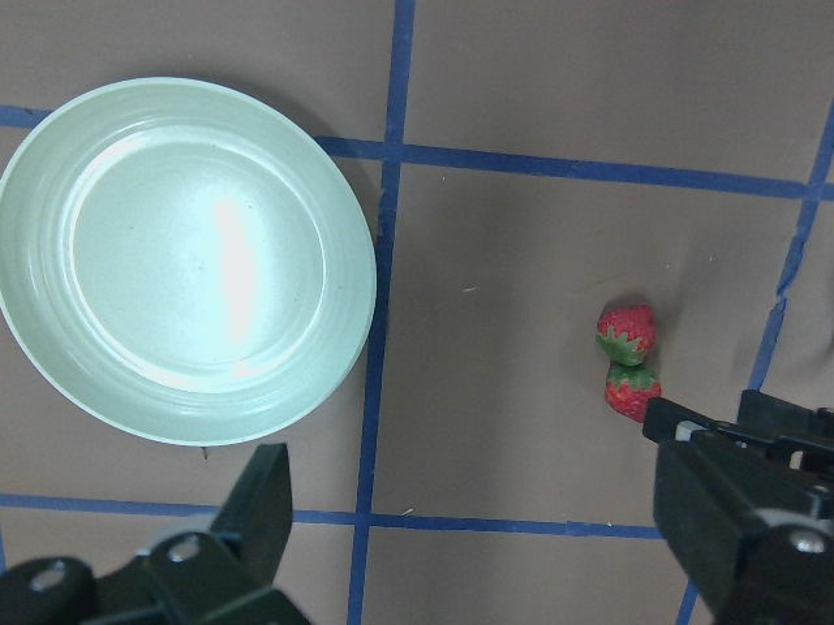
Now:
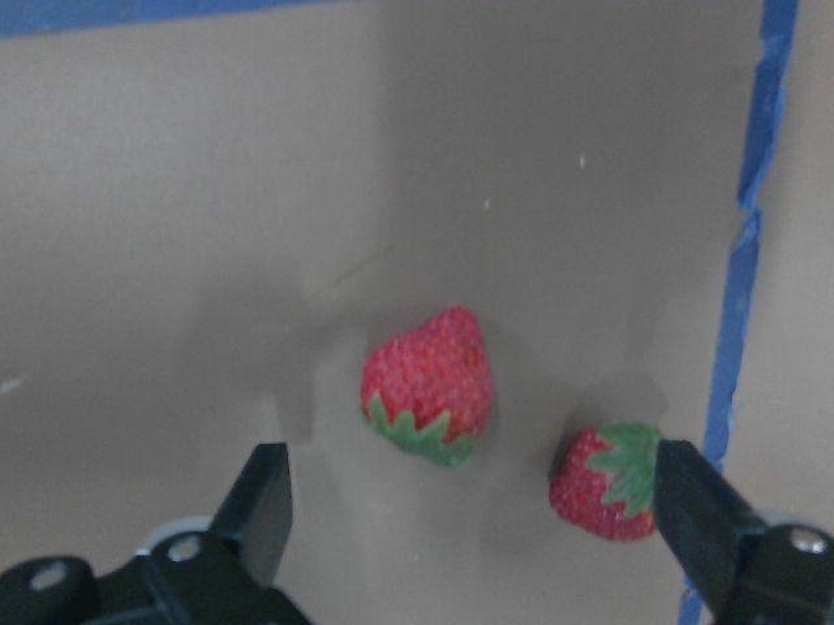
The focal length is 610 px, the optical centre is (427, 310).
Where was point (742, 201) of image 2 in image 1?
[778, 293]
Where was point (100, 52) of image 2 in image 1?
[556, 182]
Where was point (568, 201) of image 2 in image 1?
[702, 272]
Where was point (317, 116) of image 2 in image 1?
[617, 218]
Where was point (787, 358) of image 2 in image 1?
[791, 377]
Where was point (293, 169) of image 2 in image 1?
[601, 234]
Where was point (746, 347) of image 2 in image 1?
[770, 364]
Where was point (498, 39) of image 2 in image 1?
[690, 205]
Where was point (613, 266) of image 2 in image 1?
[714, 306]
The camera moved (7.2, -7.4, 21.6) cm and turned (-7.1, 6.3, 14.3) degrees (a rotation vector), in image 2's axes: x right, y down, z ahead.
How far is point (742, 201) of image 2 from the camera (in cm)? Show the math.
Match in image 1: (778, 293)
Lens distortion: small
Without the rotation = (778, 293) rotated by (7.1, -6.3, -14.3) degrees = (677, 145)
Parallax in x = 677 − 742 = -65 px
Pixels from centre = 677 − 427 = 250 px
Depth = (focal length × move right − pixels from centre × move ahead) / parallax = (610 × 7.2 − 250 × 21.6) / (-65) = (4392 − 5400) / (-65) = -1008 / (-65) = 15.5 cm
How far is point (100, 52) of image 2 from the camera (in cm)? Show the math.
Match in image 1: (556, 182)
Lens distortion: small
Without the rotation = (556, 182) rotated by (7.1, -6.3, -14.3) degrees = (446, 83)
Parallax in x = 446 − 100 = 346 px
Pixels from centre = 446 − 427 = 19 px
Depth = (focal length × move right − pixels from centre × move ahead) / parallax = (610 × 7.2 − 19 × 21.6) / 346 = (4392 − 410.4) / 346 = 3981.6 / 346 = 11.5 cm
